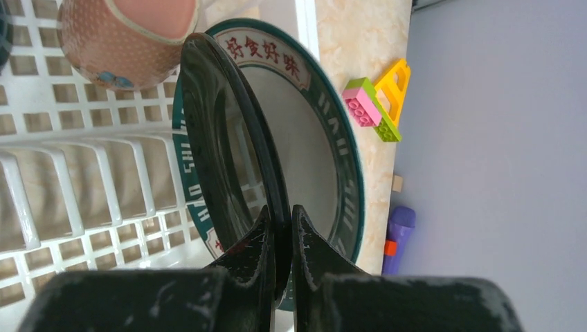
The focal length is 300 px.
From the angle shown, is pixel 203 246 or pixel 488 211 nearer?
pixel 203 246

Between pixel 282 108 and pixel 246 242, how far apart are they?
11.3 centimetres

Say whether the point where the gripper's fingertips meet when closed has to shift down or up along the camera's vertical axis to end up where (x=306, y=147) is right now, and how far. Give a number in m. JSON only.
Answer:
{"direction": "up", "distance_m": 0.033}

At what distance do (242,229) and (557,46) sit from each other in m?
0.520

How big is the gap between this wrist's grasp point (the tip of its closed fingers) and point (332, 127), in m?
0.049

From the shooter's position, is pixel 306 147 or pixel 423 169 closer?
pixel 306 147

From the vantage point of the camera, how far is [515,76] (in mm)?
461

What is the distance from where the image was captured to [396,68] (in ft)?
1.631

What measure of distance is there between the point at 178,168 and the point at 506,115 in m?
0.490

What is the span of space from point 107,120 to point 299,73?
0.175 m

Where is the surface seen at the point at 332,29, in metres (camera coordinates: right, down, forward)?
(0.054, -0.194, 0.417)

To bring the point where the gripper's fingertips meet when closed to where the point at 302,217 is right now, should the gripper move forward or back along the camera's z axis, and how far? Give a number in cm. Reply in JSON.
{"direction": "back", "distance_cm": 2.9}

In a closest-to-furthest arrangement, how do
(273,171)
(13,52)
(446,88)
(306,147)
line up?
(273,171), (306,147), (13,52), (446,88)

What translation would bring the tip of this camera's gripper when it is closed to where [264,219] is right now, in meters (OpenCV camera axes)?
(-0.007, 0.000, -0.032)

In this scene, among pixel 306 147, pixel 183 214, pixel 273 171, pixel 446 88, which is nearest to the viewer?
pixel 273 171

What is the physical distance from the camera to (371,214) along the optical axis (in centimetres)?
50.3

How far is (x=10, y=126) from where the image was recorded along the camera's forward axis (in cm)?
20.6

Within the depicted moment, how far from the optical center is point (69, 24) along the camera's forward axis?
18.8 cm

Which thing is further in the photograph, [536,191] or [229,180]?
[536,191]

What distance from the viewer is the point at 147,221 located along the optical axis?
27.0 centimetres

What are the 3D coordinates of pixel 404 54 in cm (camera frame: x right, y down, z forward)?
(20.0, -20.4, 53.7)

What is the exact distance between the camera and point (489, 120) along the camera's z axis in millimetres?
483

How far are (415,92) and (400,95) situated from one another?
10.0 cm

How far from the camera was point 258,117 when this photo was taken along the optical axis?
119 millimetres

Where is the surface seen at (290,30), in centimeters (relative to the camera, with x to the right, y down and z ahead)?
(-0.2, -9.1, 19.6)

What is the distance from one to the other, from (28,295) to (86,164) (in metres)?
0.104

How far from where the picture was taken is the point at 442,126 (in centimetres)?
54.1
